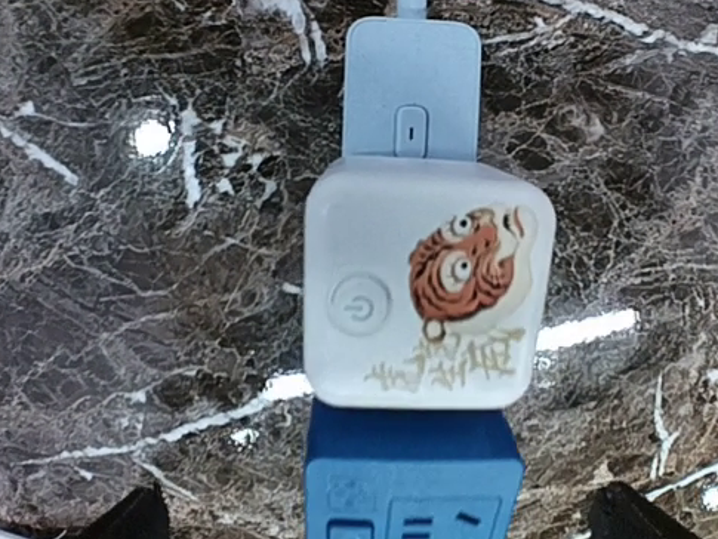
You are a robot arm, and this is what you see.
Depth reading at the spot at pixel column 440, row 245?
A) 1.3cm
B) 10.8cm
C) 5.3cm
D) 2.6cm
B) 10.8cm
Can you measure the spot at pixel column 487, row 239 to the spot at pixel column 150, row 418?
A) 18.9cm
B) 11.1cm
C) 3.9cm
D) 6.6cm
A) 18.9cm
Give me the direct distance from the spot at pixel column 440, row 245 to the spot at pixel column 341, row 199.
2.3cm
How much more remote from the camera is the spot at pixel column 375, row 8 than the spot at pixel column 487, row 239?
A) 6.3cm
B) 2.1cm
C) 3.7cm
A) 6.3cm
Out of the spot at pixel column 31, row 529 and the spot at pixel column 341, row 199, which is closer in?
A) the spot at pixel column 31, row 529
B) the spot at pixel column 341, row 199
B) the spot at pixel column 341, row 199
I'd like to know the distance between the spot at pixel column 31, row 529 and the spot at pixel column 375, row 8.
A) 8.0cm
B) 3.8cm
C) 16.8cm
D) 35.4cm
D) 35.4cm
From this vantage point, how far off is the spot at pixel column 122, row 391?
A) 21.9cm
B) 43.5cm
C) 86.6cm
D) 11.0cm
A) 21.9cm
